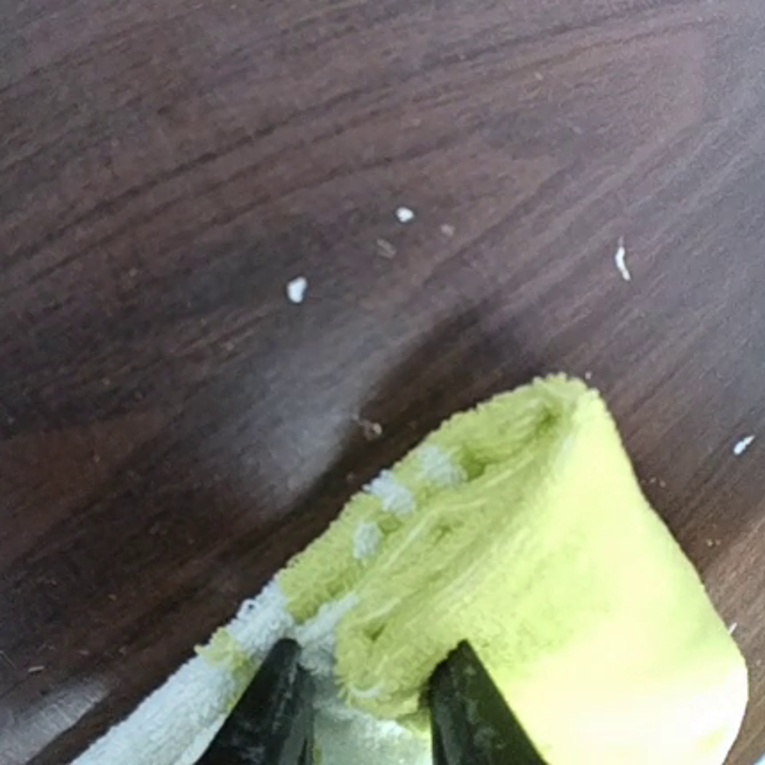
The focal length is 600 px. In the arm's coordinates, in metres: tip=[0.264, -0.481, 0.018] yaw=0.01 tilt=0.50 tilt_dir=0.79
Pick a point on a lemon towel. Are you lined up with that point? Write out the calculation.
Lemon towel: pixel (513, 538)
Where the gripper would land: (370, 666)
Gap right in the image ≈ 0.013 m
Gap up in the image ≈ 0.029 m
Image right, in the arm's axes = (cos(yaw), sin(yaw)) = (cos(0.01), sin(0.01)) = (1.000, 0.010)
Image up, in the arm's axes = (-sin(yaw), cos(yaw)) = (-0.010, 1.000)
Move = gap right × image right + gap up × image up = 0.013 × (1.000, 0.010) + 0.029 × (-0.010, 1.000) = (0.013, 0.029) m
Goal = tip + move = (0.264, -0.481) + (0.013, 0.029) = (0.277, -0.452) m
Distance to move = √(0.013² + 0.029²) = 0.032 m
Lined up (within 0.02 m)? 0.032 ≥ 0.02, so no
